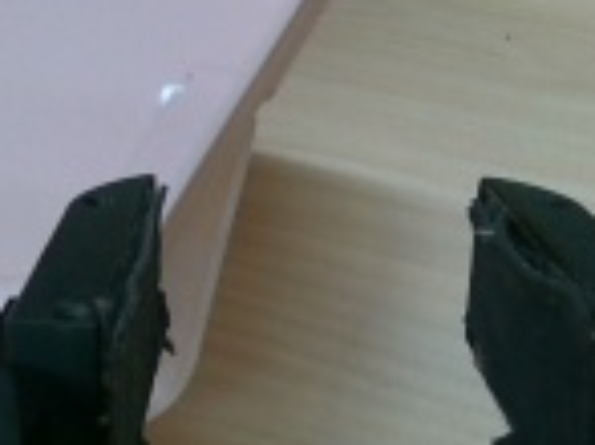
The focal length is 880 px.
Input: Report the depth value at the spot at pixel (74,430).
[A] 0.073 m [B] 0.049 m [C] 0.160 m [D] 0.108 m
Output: [A]
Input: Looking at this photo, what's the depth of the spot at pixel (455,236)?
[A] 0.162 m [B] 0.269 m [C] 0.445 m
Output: [B]
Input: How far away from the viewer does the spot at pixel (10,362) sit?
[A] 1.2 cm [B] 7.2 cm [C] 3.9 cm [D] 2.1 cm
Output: [B]
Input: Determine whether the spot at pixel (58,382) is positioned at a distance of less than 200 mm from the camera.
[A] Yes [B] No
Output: [A]
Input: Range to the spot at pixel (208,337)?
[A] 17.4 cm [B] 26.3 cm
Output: [B]
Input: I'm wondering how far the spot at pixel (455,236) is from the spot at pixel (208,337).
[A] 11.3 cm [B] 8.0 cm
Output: [B]
